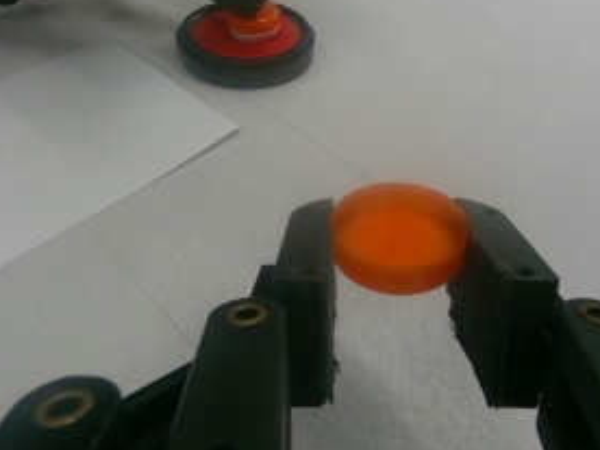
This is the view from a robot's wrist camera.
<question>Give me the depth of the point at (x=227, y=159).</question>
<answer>19.6 centimetres</answer>
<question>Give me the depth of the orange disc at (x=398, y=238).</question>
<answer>8.0 centimetres</answer>
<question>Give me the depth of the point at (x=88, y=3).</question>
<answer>28.2 centimetres</answer>
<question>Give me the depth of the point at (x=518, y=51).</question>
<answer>25.9 centimetres</answer>
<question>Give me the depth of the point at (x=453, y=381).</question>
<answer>13.4 centimetres</answer>
